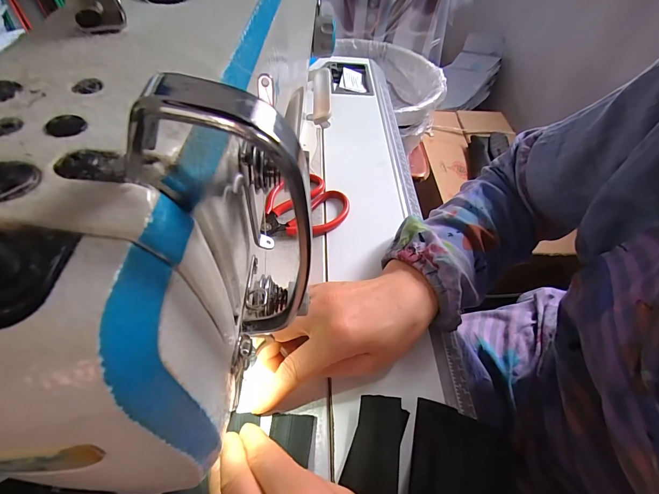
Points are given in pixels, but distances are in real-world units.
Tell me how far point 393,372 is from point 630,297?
0.620ft

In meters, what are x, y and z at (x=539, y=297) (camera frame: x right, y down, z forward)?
(0.310, 0.075, 0.495)

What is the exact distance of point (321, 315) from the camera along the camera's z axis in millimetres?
242

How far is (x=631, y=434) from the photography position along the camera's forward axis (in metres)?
0.25

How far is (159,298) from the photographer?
69mm

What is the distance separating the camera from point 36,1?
188.3cm

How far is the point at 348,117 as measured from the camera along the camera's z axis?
19.24 inches

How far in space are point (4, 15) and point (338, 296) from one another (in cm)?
263.3

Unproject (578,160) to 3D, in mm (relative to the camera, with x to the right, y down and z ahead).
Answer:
(224, -78, 302)

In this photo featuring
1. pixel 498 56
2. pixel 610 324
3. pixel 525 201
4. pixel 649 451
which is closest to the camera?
pixel 649 451

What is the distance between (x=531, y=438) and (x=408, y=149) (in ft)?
2.41

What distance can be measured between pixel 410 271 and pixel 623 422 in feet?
0.63

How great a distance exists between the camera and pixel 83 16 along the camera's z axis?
11.0cm

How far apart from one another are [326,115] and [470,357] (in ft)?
1.15

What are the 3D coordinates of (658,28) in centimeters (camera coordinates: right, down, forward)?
(113.6, -75.7, 115.7)

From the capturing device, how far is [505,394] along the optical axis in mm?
404

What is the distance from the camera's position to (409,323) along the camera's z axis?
0.833 feet

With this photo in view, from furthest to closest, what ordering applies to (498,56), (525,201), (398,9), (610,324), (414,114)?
1. (498,56)
2. (398,9)
3. (414,114)
4. (525,201)
5. (610,324)

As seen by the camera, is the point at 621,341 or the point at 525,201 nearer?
the point at 621,341

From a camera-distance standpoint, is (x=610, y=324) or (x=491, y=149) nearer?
(x=610, y=324)

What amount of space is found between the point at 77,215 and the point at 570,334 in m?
0.44

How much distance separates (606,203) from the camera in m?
0.27

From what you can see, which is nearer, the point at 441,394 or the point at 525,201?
the point at 441,394
